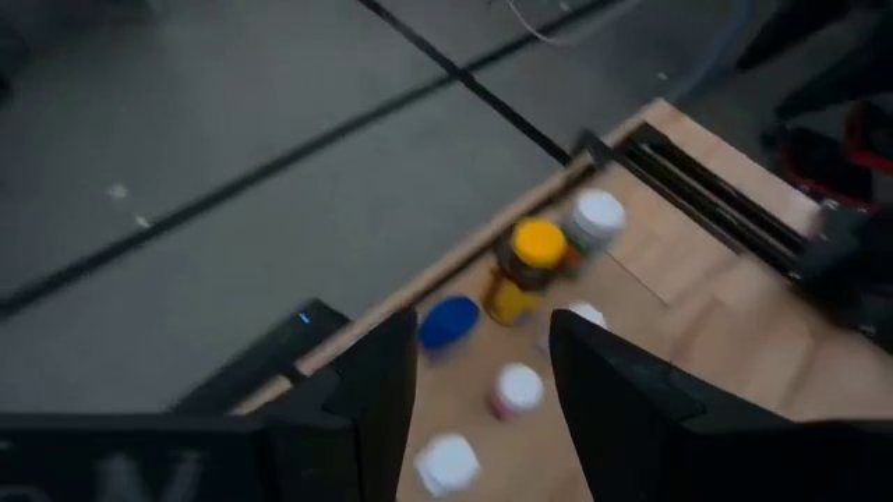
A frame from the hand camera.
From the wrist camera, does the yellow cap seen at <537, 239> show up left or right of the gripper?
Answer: Right.
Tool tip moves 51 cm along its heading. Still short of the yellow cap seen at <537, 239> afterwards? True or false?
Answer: False.
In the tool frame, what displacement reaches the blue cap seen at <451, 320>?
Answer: Left 1.0 cm, down 14.7 cm, forward 28.3 cm.
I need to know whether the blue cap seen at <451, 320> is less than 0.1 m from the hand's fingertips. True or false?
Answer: False.
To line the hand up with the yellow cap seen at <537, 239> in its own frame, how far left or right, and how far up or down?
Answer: Right 7.3 cm, down 7.8 cm.
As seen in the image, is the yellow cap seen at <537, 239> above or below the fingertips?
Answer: Above.
